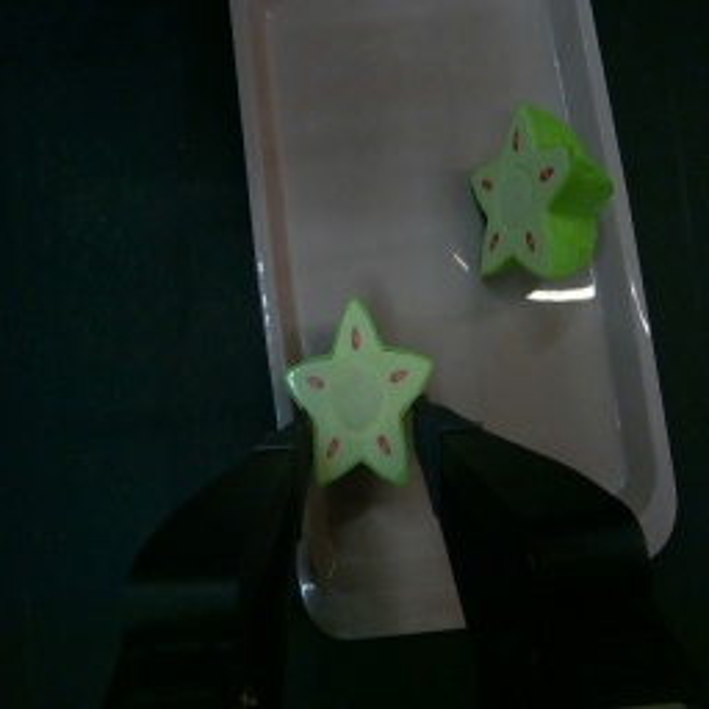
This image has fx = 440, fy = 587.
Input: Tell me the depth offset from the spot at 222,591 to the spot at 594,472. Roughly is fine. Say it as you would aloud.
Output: ten centimetres
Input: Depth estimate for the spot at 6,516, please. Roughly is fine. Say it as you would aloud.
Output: fifteen centimetres
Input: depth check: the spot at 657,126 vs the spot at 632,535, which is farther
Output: the spot at 657,126
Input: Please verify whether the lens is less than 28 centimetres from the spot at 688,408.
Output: yep
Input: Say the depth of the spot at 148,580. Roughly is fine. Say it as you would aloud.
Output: seven centimetres
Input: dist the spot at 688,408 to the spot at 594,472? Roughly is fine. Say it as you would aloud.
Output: five centimetres
